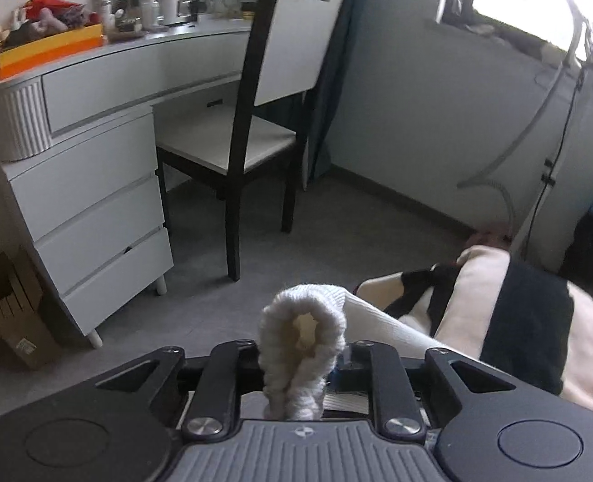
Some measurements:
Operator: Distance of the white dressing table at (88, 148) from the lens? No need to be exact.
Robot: 62 cm
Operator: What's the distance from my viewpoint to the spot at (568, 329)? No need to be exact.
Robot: 25 cm
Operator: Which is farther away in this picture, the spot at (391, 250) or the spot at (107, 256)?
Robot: The spot at (391, 250)
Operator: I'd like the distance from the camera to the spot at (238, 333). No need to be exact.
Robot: 102 cm
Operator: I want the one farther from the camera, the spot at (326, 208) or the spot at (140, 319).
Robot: The spot at (326, 208)
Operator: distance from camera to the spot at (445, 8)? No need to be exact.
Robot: 108 cm
